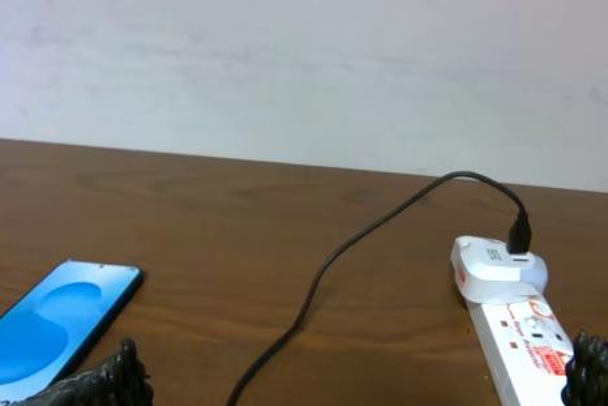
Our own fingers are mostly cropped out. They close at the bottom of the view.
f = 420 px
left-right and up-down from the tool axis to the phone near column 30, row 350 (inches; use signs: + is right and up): (-9, -5)
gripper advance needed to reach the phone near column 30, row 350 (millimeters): 159
